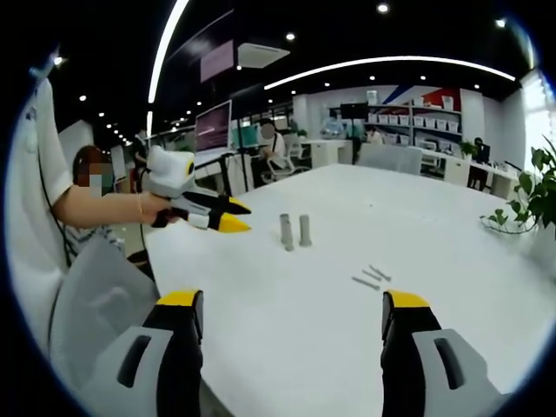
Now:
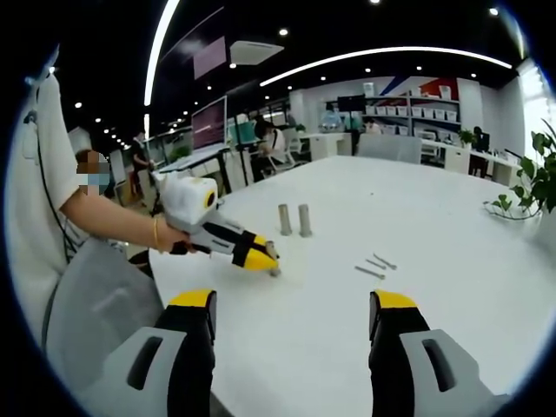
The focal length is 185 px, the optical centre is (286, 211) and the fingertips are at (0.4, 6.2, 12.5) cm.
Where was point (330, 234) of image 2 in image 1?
[329, 244]
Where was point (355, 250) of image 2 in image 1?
[352, 261]
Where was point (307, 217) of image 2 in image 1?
[308, 227]
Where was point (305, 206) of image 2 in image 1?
[306, 216]
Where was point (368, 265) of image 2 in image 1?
[364, 276]
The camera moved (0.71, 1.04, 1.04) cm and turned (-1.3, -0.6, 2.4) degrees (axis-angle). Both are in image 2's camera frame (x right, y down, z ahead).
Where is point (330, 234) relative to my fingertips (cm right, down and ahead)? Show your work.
In image 1: (329, 244)
Lens distortion: small
Corrected for the turn = (329, 244) rotated by (1.3, 0.6, -2.4) degrees = (332, 238)
Disparity in y = 238 - 234 = 4 px, too small to triangulate
Depth by eye ~ 36.6 cm
Right of the camera ~ 8.9 cm
Down from the camera ~ 4.7 cm
Offset = (right, down, depth) - fingertips = (8.9, 4.7, 36.6) - (0.4, 6.2, 12.5) = (8.5, -1.5, 24.1) cm
Would the fingertips close on that exact spot? no
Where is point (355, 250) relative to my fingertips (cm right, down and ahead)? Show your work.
In image 1: (352, 261)
Lens distortion: small
Corrected for the turn = (352, 261) rotated by (1.3, 0.6, -2.4) degrees = (356, 254)
Disparity in y = 254 - 250 = 4 px, too small to triangulate
Depth by eye ~ 31.0 cm
Right of the camera ~ 12.4 cm
Down from the camera ~ 6.9 cm
Offset = (right, down, depth) - fingertips = (12.4, 6.9, 31.0) - (0.4, 6.2, 12.5) = (12.0, 0.7, 18.5) cm
Would the fingertips close on that exact spot? no
